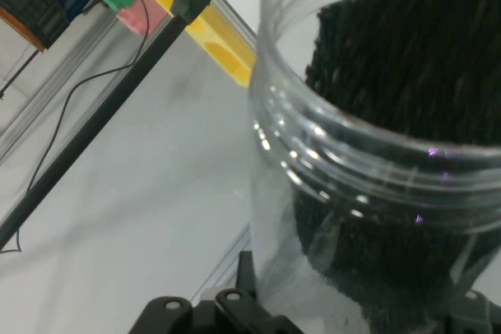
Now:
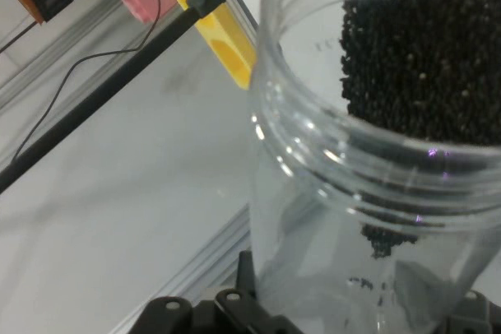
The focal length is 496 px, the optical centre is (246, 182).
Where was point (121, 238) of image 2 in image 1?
[147, 251]
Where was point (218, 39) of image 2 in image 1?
[211, 41]
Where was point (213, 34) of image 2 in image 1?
[205, 38]
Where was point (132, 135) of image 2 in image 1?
[144, 148]
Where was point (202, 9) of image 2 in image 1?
[188, 15]
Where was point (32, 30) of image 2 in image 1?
[35, 59]
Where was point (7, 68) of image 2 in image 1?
[17, 100]
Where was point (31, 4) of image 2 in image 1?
[30, 34]
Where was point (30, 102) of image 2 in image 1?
[44, 130]
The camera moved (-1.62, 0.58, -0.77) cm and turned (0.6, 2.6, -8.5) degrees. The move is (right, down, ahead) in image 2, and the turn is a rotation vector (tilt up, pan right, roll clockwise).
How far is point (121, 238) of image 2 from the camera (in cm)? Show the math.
Same point in image 1: (147, 251)
Lens distortion: small
Without the rotation = (147, 251) rotated by (-0.6, -2.6, 8.5) degrees = (114, 240)
Disparity in x = 114 - 121 = -7 px, too small to triangulate
Depth by eye: about 127.7 cm
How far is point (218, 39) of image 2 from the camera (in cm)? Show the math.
Same point in image 1: (211, 41)
Lens distortion: small
Without the rotation = (211, 41) rotated by (-0.6, -2.6, 8.5) degrees = (209, 41)
Disparity in x = 209 - 218 = -9 px, too small to triangulate
Depth by eye: about 91.8 cm
